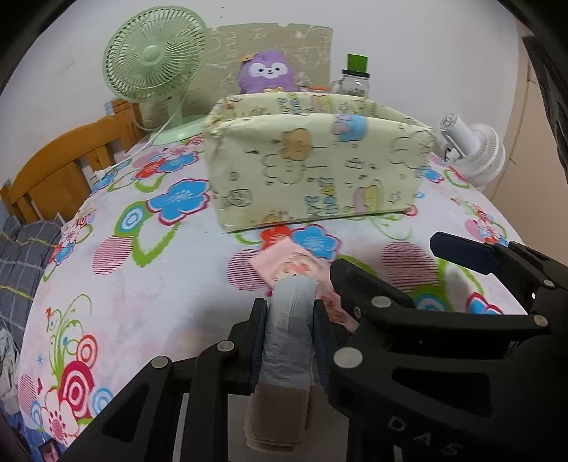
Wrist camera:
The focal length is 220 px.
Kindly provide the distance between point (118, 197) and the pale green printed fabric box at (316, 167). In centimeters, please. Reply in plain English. Taking depth into account, point (118, 197) and the pale green printed fabric box at (316, 167) are 28.7 centimetres apart.
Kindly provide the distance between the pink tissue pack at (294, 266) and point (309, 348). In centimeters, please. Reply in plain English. Taking depth into account, the pink tissue pack at (294, 266) and point (309, 348) are 6.7 centimetres apart.
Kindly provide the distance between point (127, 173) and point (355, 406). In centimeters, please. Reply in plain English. Taking depth into account, point (127, 173) and point (355, 406) are 43.1 centimetres apart.
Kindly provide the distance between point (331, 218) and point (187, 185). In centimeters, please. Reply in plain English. Taking depth into account, point (331, 218) and point (187, 185) are 18.3 centimetres apart.
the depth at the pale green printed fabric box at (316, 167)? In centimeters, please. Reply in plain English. The pale green printed fabric box at (316, 167) appears at a camera distance of 15.1 centimetres.
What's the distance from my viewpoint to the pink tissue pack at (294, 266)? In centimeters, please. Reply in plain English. Relative to the camera, the pink tissue pack at (294, 266) sits at a depth of 15.3 centimetres.
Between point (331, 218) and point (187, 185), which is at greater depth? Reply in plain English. Between point (187, 185) and point (331, 218), the one that lies farther from the camera is point (187, 185).
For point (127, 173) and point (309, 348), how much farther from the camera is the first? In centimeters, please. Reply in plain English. The extra depth of point (127, 173) over point (309, 348) is 20.2 centimetres.
